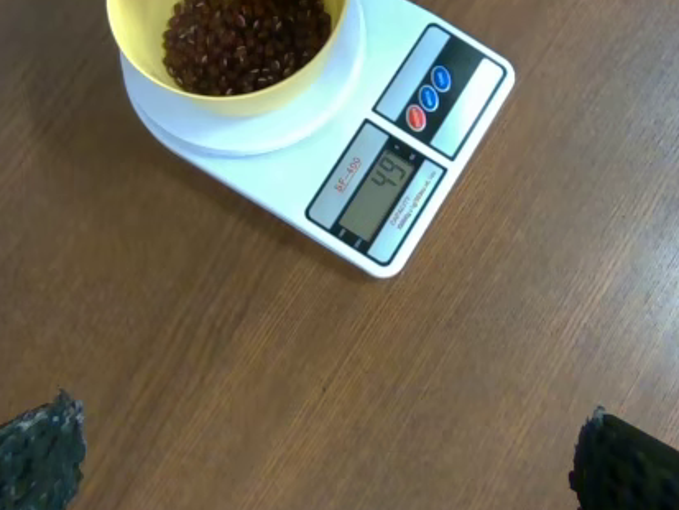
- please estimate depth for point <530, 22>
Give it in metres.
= 0.340
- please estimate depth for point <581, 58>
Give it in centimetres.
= 33.4
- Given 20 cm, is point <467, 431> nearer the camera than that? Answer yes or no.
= No
